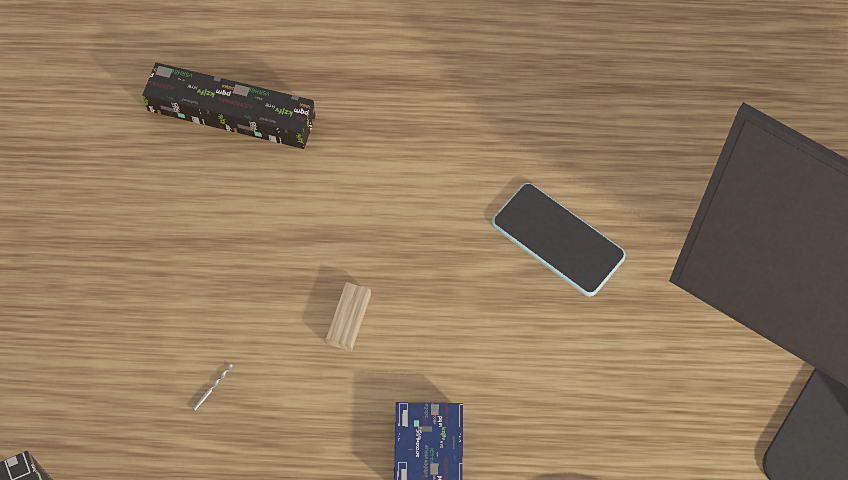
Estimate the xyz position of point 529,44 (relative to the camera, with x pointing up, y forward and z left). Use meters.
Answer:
(0.234, 1.703, -0.127)

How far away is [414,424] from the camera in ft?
4.835

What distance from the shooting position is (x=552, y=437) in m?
1.500

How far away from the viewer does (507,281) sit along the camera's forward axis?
157.4 cm

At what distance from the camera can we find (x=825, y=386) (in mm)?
1513

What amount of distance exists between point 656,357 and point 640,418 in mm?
72

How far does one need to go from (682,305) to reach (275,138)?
1.637 ft

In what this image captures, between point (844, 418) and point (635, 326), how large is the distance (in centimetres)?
23.8

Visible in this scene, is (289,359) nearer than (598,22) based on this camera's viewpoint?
Yes

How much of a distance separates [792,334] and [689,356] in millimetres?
186

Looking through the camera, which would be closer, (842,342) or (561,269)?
(842,342)

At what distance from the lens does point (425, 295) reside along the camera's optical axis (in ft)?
5.141

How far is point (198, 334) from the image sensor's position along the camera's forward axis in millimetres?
1547

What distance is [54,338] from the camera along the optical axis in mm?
1545

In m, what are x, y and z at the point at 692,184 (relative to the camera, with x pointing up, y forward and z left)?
(0.064, 1.625, -0.307)

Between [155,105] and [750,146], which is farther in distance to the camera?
[155,105]

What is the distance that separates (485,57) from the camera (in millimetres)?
1695

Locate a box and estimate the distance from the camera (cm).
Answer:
(229, 105), 162.2 cm
